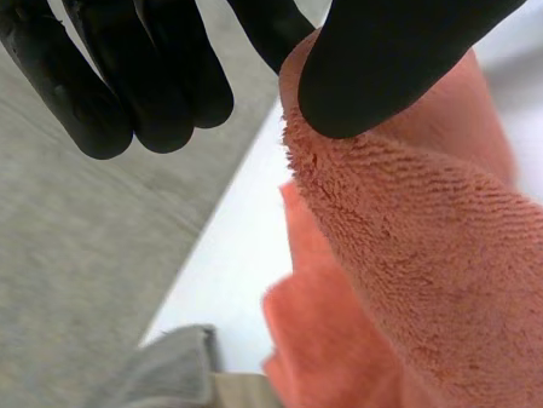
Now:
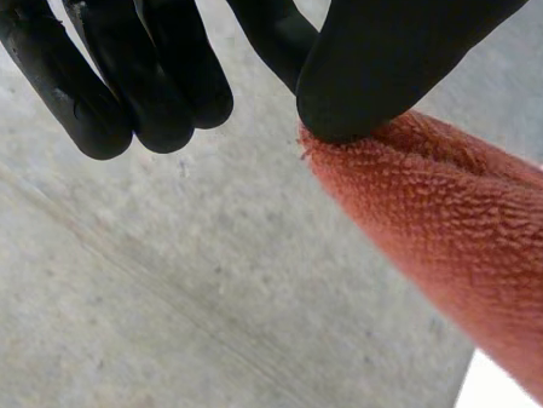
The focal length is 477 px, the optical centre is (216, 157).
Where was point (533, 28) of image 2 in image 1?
out of view
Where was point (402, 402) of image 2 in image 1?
[189, 168]
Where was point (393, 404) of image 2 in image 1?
[181, 169]
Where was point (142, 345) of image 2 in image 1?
out of view
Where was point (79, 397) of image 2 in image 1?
out of view
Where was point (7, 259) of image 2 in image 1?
out of view
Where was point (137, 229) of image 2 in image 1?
out of view
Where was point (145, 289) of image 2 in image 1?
out of view
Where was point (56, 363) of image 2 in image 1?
out of view
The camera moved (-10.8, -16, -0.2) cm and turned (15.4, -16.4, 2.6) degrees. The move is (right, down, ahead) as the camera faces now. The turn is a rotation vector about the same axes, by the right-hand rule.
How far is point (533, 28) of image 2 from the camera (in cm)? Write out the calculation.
In image 1: out of view, so can't triangulate
Estimated depth ≈ 111.6 cm
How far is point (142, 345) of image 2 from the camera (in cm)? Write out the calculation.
In image 1: out of view, so can't triangulate
Estimated depth ≈ 69.2 cm
